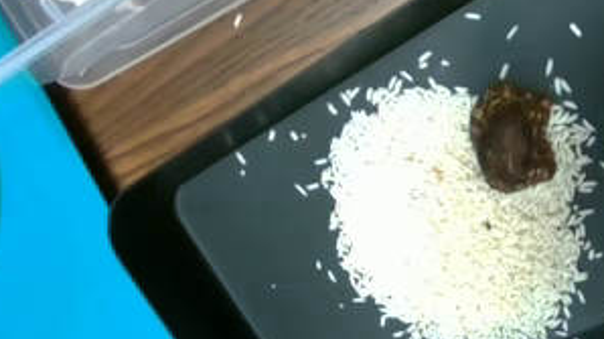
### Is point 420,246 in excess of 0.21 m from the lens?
yes

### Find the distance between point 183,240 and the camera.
about 32.8 cm

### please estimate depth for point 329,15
about 28.3 cm

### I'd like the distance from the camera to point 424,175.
about 28.1 cm

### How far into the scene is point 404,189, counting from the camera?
about 28.6 cm

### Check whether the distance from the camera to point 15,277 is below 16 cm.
no

